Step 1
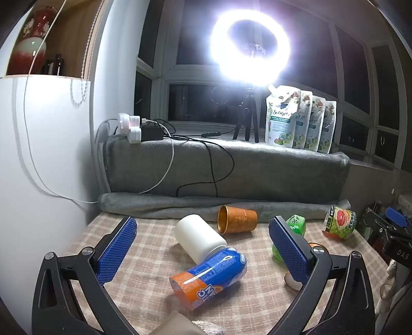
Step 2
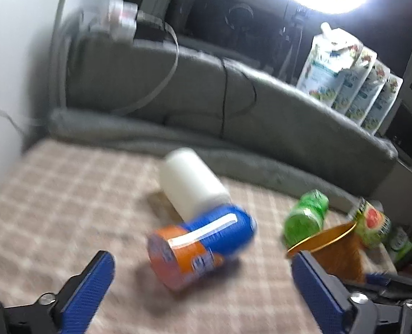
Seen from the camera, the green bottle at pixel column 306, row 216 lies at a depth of 30 cm.
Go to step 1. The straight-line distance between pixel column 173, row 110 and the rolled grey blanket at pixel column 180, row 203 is 90 cm.
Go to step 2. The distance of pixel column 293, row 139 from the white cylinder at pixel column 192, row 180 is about 26 cm.
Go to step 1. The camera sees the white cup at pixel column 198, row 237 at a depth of 26 cm.
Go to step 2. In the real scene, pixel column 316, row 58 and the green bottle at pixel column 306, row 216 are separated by 41 cm, point to point.
